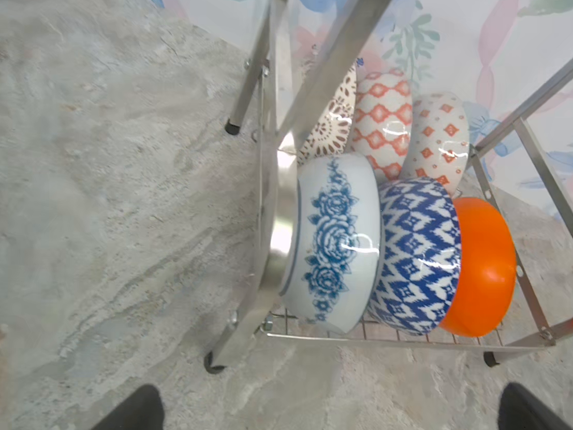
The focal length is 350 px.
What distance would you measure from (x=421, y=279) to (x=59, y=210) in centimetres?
26.7

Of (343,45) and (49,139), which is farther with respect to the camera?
(49,139)

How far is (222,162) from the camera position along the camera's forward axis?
1.202 feet

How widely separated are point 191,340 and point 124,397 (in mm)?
51

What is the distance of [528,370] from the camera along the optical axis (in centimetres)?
39.6

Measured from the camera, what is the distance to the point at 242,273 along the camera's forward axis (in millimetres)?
315

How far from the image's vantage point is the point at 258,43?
12.24 inches

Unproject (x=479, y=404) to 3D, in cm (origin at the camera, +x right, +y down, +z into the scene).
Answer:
(20.1, 18.4, 34.3)

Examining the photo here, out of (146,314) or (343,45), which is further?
(146,314)

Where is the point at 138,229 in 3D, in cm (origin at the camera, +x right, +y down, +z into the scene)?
(-11.7, 1.0, 30.0)

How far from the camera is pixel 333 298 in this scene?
19.8cm

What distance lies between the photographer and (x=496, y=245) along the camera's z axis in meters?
0.240

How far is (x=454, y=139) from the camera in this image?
299 millimetres

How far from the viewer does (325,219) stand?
19.4cm

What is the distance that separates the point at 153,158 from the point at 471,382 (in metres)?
0.385

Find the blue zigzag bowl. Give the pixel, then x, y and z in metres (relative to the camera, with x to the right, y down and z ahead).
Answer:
[417, 255], at (0.085, 0.024, 0.217)

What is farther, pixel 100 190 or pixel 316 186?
pixel 100 190

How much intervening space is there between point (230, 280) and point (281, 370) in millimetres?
81

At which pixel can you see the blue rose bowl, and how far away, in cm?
(337, 239), 19.0 cm
